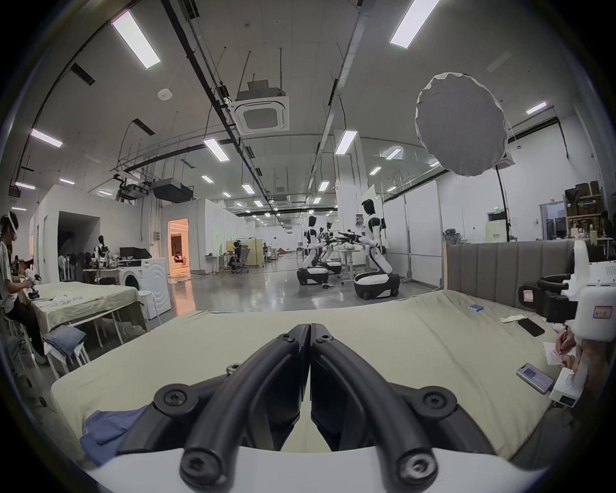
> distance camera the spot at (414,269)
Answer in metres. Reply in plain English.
Close to 3.21 m.
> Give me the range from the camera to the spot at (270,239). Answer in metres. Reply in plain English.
Looks like 8.35 m.
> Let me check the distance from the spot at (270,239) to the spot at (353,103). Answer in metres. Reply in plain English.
Somewhere around 6.50 m.
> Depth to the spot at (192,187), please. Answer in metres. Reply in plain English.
Around 6.62 m.
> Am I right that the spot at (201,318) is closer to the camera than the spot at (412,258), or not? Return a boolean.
True
